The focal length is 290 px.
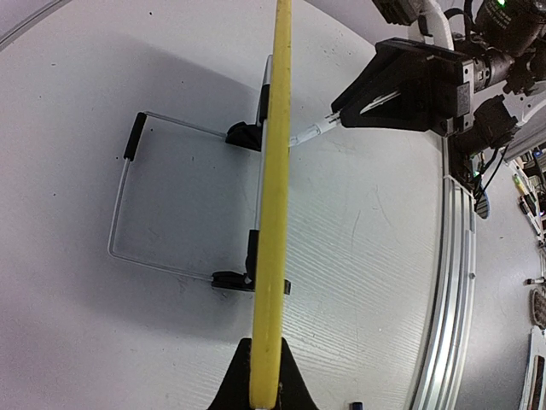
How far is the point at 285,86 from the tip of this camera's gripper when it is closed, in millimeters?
84

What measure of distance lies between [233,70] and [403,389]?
474mm

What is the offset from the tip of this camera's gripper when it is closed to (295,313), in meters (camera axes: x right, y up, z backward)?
(0.030, -0.063, -0.182)

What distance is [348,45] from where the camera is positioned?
50.7 centimetres

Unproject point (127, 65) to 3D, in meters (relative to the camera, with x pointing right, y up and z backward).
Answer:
(-0.171, 0.166, -0.306)

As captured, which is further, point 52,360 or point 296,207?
point 296,207

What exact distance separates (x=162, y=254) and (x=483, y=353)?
20.06 inches

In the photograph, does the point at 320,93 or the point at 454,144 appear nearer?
the point at 320,93

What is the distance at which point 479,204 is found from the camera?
0.470 m

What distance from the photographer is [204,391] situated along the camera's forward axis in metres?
0.216

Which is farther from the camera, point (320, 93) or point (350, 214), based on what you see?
point (320, 93)

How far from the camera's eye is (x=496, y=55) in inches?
7.24

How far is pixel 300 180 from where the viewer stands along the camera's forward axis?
337 mm

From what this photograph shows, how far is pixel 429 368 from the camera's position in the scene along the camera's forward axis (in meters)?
0.301

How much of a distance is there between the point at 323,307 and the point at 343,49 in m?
0.456

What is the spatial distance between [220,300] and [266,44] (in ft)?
1.219

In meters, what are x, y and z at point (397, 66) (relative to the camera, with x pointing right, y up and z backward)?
(0.100, 0.101, -0.188)

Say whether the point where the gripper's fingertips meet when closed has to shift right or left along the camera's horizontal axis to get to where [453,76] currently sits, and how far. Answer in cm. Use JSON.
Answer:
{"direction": "right", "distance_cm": 14.0}

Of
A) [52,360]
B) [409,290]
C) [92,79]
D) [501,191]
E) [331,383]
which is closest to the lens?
[52,360]

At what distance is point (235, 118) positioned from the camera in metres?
0.336

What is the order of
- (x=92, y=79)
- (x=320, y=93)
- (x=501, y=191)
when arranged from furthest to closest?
(x=501, y=191), (x=320, y=93), (x=92, y=79)

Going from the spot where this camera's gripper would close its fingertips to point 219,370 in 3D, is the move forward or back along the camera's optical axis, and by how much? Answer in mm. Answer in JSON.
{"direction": "forward", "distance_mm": 136}

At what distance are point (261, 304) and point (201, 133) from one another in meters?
0.282

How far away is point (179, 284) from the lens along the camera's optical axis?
0.246 meters

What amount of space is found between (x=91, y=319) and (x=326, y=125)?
25.2 centimetres

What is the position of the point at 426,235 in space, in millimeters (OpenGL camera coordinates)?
(242, -54, -391)

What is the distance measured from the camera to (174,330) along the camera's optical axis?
22.9cm
